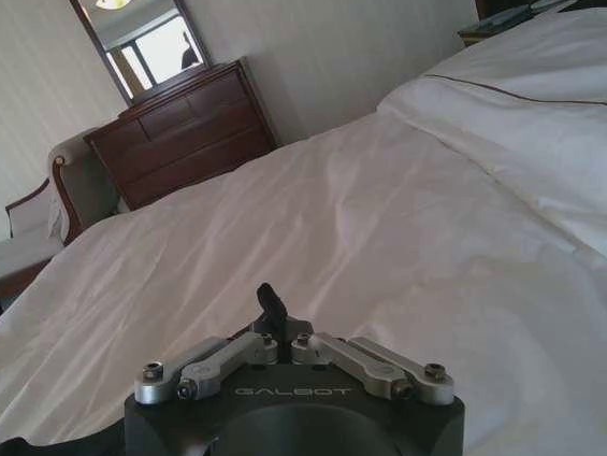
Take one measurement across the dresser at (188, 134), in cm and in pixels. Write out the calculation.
Physical size ≈ 112.5 cm
Endpoints: (108, 173), (257, 101)
Size in pixels = √((257 - 108)² + (173 - 101)²) = 165 px
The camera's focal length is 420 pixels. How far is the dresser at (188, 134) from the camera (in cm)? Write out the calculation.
Distance from the camera = focal length · physical size / size in pixels = 420 · 112.5 / 165 = 286.4 cm
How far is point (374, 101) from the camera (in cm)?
308.5
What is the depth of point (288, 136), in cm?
323.3
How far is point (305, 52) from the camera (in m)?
2.979
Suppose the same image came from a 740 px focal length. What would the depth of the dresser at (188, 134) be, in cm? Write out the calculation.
Distance from the camera = focal length · physical size / size in pixels = 740 · 112.5 / 165 = 504.5 cm
